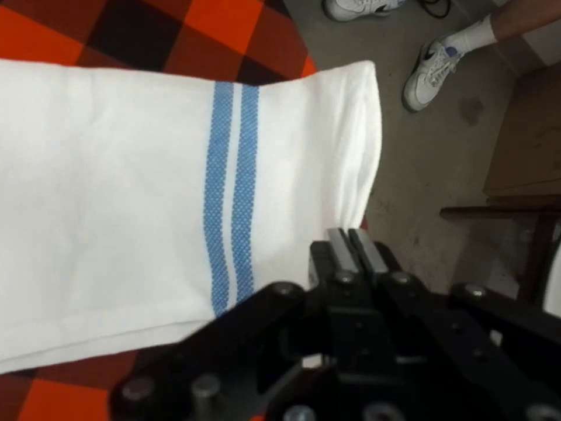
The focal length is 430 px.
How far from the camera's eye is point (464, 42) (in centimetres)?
134.7

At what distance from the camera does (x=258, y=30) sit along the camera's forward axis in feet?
0.90

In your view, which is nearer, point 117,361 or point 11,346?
point 11,346

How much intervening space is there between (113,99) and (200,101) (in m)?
0.05

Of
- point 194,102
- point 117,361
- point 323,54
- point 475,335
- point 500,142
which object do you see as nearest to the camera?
point 475,335

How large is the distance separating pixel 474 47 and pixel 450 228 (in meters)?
0.57

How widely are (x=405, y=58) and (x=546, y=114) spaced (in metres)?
0.49

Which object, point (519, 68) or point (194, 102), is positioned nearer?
point (194, 102)

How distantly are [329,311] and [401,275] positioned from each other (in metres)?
0.03

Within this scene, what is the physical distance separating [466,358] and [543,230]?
3.697ft

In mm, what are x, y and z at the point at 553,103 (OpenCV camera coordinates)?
(890, -348, 1431)

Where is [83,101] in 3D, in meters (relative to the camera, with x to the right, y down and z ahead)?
(-0.099, -0.055, 0.214)

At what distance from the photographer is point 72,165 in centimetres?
20.9

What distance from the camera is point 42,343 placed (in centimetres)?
19.3

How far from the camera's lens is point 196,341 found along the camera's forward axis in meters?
0.10

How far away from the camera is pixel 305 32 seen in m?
1.24

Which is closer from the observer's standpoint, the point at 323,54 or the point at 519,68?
the point at 323,54

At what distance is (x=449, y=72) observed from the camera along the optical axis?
4.527 feet

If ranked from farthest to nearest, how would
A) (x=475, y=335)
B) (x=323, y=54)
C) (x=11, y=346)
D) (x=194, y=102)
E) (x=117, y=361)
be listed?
(x=323, y=54) > (x=194, y=102) > (x=117, y=361) > (x=11, y=346) > (x=475, y=335)

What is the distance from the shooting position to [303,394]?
3.48 inches

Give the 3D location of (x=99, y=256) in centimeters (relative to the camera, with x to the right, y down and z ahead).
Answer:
(-9.0, 2.3, 21.0)

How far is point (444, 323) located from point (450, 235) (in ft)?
4.71

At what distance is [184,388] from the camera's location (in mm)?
85
